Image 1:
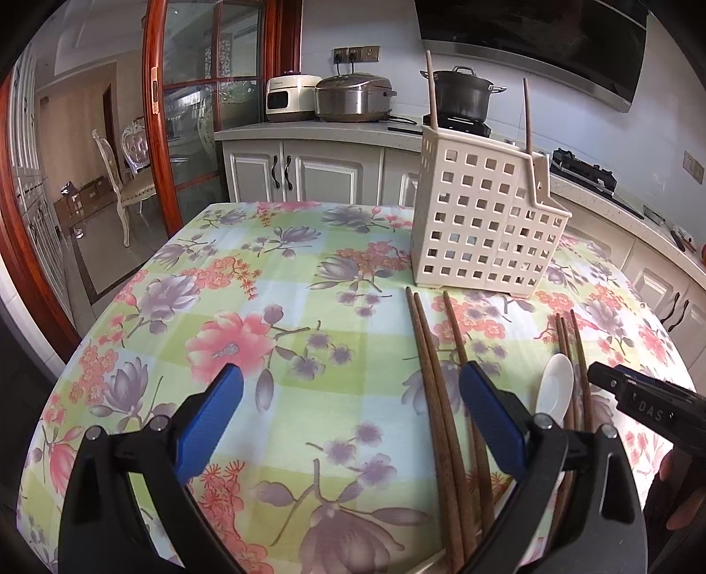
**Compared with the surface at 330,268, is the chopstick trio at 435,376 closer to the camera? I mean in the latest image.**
Yes

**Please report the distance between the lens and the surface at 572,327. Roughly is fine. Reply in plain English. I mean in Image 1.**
The surface at 572,327 sits about 9 inches away.

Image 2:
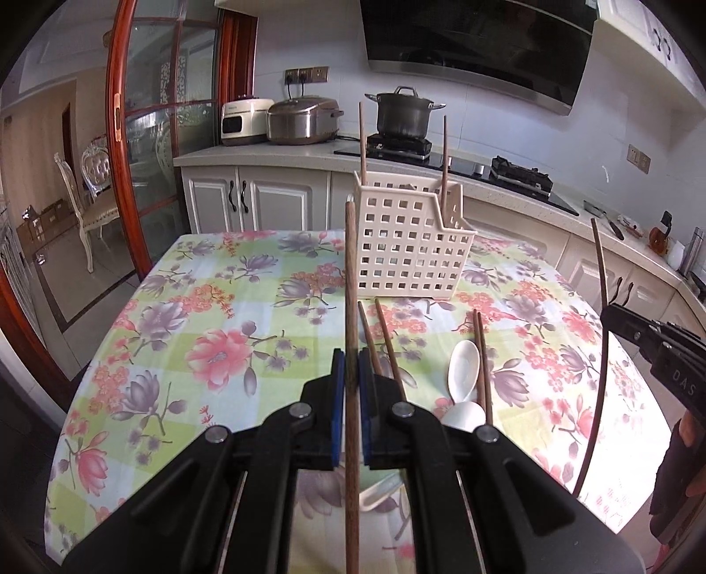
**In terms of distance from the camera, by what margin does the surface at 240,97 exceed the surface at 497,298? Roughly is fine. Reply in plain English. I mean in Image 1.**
It's 33 inches farther away.

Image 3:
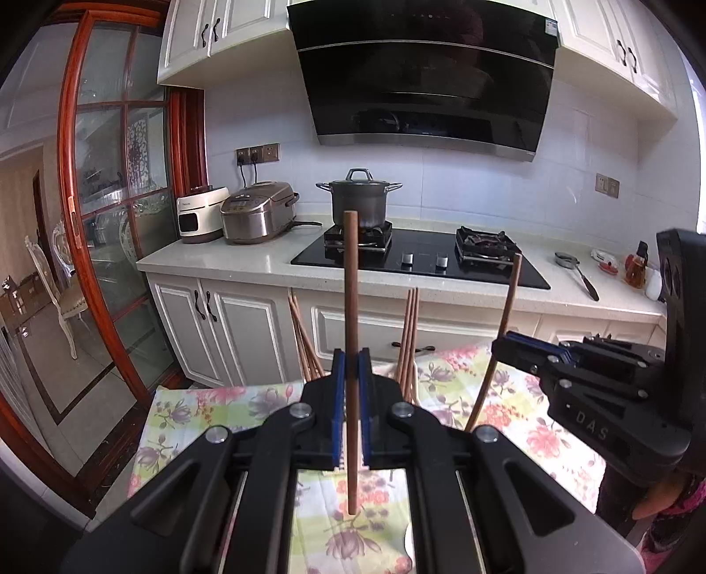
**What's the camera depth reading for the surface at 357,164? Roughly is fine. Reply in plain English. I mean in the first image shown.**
Close to 29 inches.

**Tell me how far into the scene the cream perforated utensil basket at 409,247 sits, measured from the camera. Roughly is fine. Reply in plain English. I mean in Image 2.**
Roughly 12 inches.

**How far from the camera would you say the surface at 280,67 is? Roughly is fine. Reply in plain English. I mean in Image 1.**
The depth is 43 inches.

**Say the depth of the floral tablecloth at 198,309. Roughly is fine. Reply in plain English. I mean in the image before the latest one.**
About 12 inches.

